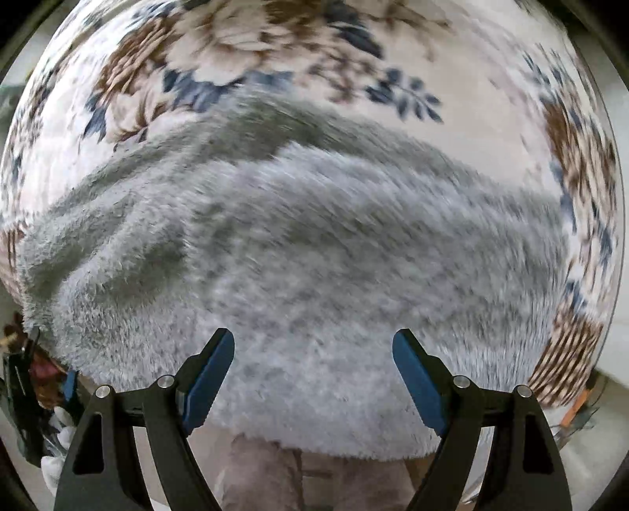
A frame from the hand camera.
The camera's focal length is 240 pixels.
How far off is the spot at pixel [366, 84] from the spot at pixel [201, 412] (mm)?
270

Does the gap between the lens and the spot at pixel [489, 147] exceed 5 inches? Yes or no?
yes

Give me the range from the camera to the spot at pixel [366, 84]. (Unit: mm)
185

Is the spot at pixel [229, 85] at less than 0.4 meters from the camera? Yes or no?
yes

